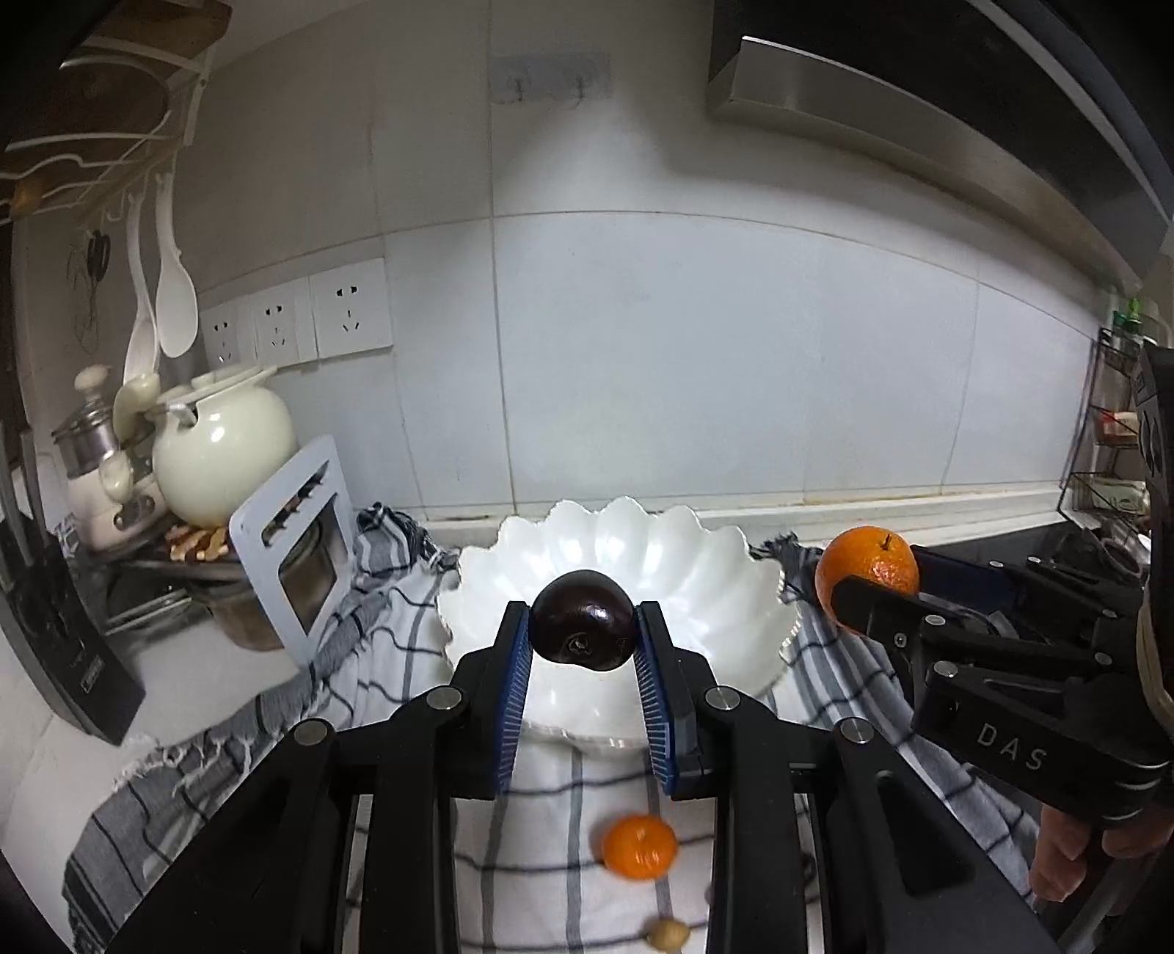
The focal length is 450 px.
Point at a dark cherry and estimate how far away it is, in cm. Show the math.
Pixel: (585, 624)
Edge pixels: (576, 664), (595, 571)
Size in pixels = √((595 - 576)² + (664 - 571)²) = 95 px
Actual size ≈ 2.5 cm
Depth = focal length × actual size / size in pixels = 450 × 2.5 / 95 = 11.8 cm
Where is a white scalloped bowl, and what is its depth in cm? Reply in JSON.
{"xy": [719, 597], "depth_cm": 40.1}
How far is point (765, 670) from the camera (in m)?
0.285
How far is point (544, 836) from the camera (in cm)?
22.8
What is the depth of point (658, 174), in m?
0.330
